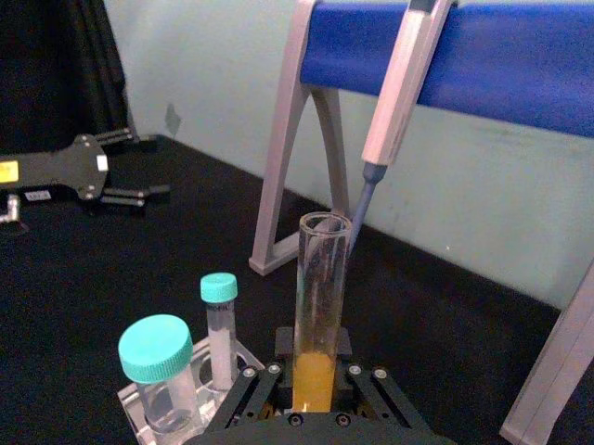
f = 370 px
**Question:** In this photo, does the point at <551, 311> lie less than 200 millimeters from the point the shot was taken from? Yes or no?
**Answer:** No

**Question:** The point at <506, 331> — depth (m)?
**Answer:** Around 0.341 meters

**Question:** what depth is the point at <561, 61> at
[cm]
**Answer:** Around 20.5 centimeters

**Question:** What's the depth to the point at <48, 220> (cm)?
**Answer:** Around 51.2 centimeters

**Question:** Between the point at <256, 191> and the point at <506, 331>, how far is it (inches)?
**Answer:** Around 15.6 inches

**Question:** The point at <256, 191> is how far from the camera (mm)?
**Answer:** Around 596 millimeters

